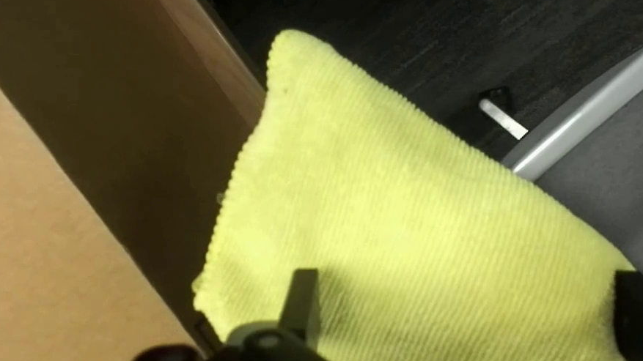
Is the yellow towel at (419, 219) nearer the camera than point (332, 19), or is it the reverse? Tell me briefly.
Answer:
The yellow towel at (419, 219) sits closer.
How far away does point (562, 178) sit from the point where this was shot? Tell me briefly.
Answer:
Approximately 0.153 metres.
which one is more distant point (16, 211) or point (307, 25)
Tell me briefly.
Answer:
Point (307, 25) is farther.
Compared with point (228, 14), is point (611, 218) farther from the camera?
Answer:
no
How far does the camera sit from point (328, 98)? Tell me briefly.
Answer:
0.159 metres, roughly.
